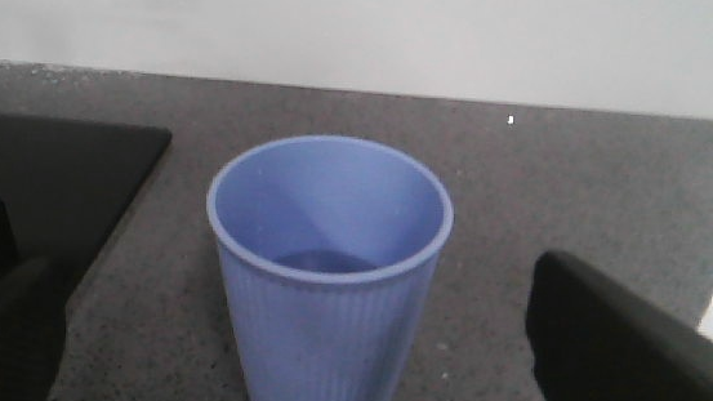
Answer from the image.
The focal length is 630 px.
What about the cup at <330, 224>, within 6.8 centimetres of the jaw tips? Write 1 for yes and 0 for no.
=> 0
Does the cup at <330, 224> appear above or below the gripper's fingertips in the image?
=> above
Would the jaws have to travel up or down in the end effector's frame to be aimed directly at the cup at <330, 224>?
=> down
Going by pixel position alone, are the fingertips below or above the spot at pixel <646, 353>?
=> above
